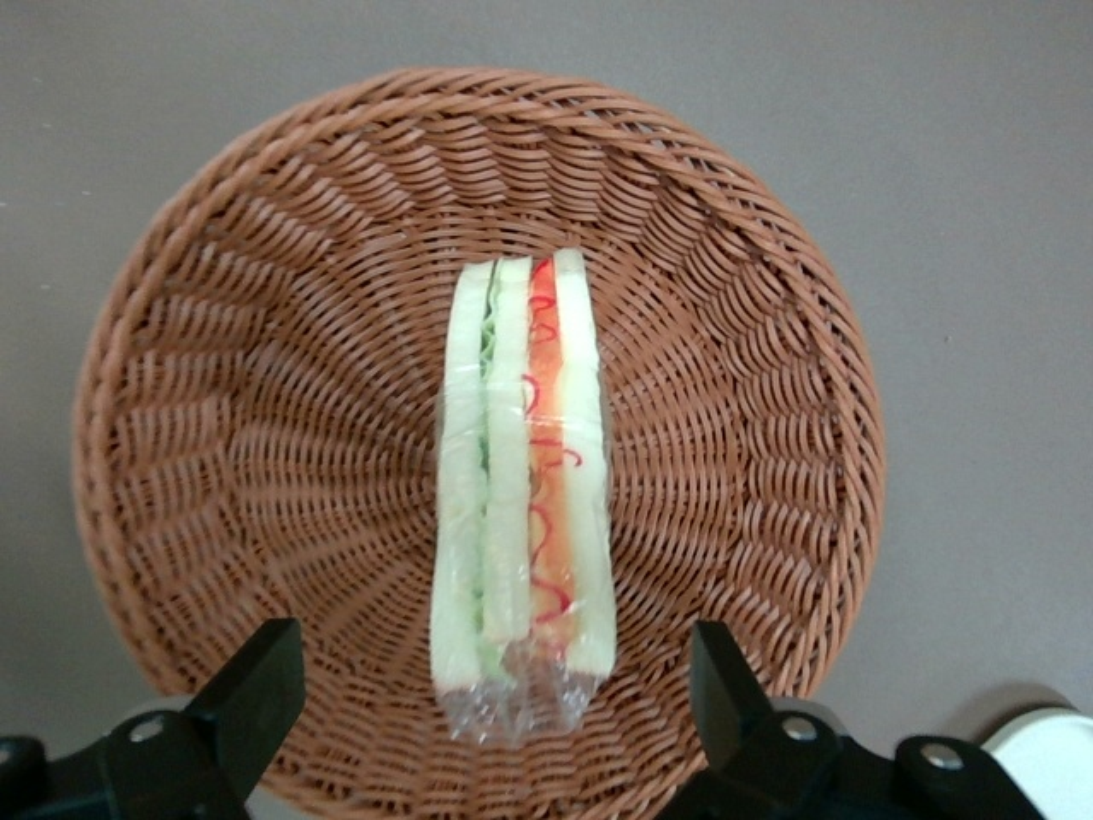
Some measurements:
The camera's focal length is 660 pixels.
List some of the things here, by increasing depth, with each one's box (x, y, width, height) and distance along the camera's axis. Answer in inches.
wrapped sandwich: [430, 249, 187, 492], 6.6 in
brown wicker basket: [75, 68, 808, 750], 10.8 in

